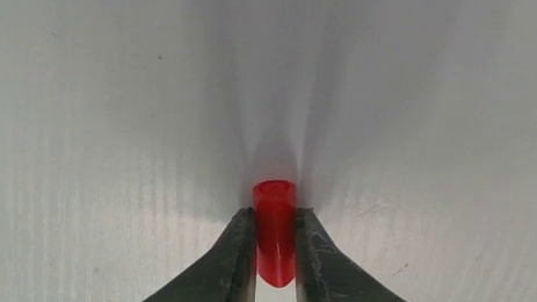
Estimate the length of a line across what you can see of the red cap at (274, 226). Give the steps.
Real span ~ 3.3 cm
Opposite edges: (274, 180), (274, 286)
Span in the image = 286 - 180 = 106 px
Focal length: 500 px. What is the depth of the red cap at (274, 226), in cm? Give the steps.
Distance = focal length * real span / span in the image = 500 * 3.3 / 106 = 15.6 cm
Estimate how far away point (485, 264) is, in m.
0.161
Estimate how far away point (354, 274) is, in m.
0.093
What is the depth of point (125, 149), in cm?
14.0
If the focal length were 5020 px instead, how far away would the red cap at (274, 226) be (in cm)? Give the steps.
Distance = focal length * real span / span in the image = 5020 * 3.3 / 106 = 156.3 cm
